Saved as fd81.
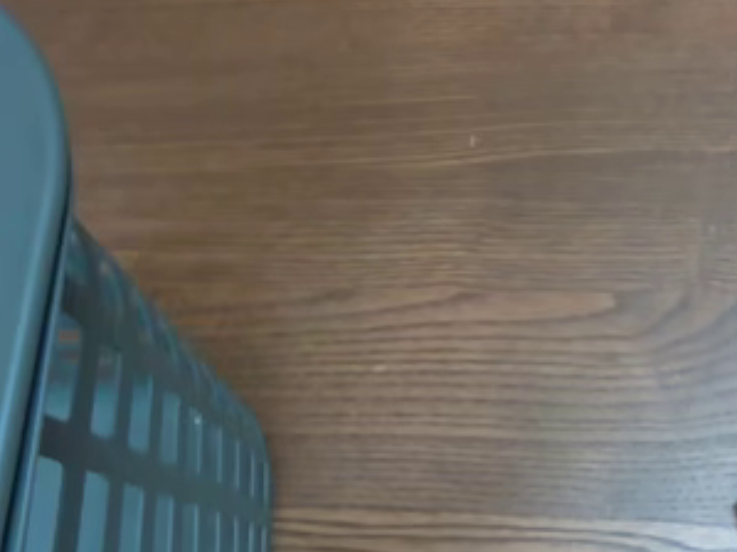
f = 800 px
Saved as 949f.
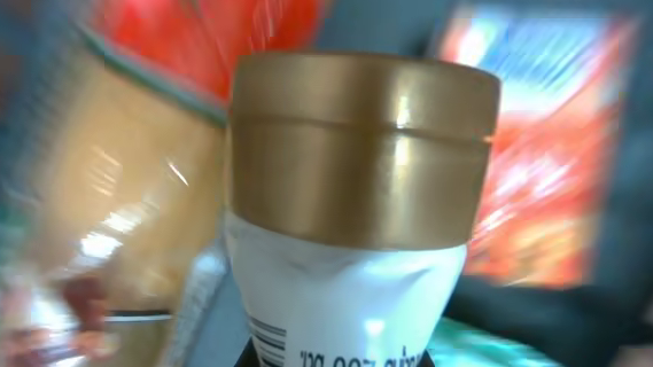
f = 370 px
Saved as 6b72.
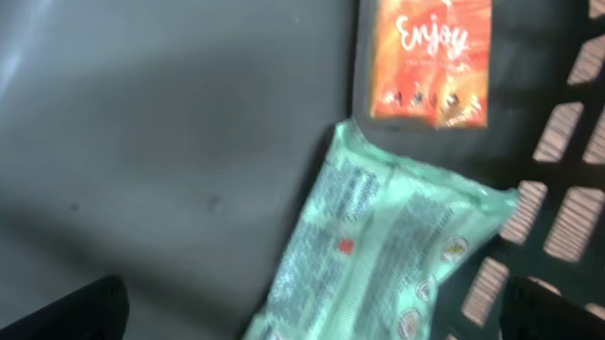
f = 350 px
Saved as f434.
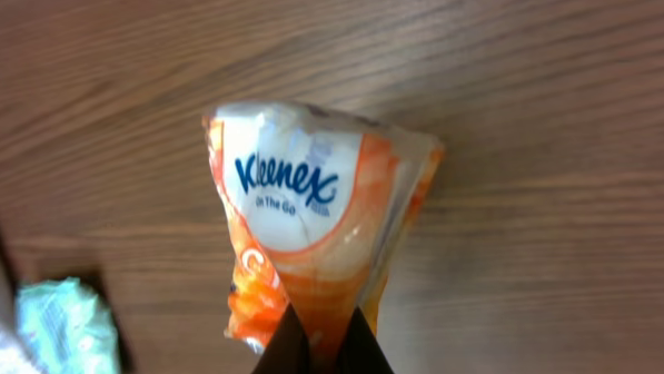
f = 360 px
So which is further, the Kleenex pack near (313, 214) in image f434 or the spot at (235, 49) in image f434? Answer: The spot at (235, 49) in image f434 is further.
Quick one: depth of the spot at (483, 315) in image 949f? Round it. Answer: Estimated at 14 cm.
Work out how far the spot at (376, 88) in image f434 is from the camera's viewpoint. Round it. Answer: About 24 cm.
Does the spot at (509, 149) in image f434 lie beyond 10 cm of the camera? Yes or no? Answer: yes
